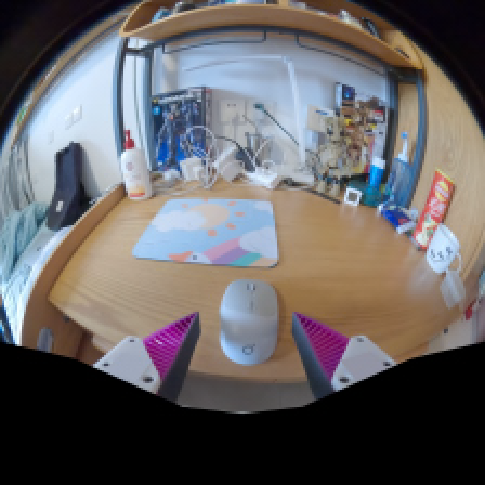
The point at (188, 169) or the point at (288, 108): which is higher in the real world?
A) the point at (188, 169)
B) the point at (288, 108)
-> B
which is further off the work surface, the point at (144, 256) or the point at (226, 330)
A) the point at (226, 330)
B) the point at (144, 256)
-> A
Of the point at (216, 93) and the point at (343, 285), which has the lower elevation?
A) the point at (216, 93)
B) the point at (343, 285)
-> B
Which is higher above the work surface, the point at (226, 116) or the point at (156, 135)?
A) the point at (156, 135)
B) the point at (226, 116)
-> B
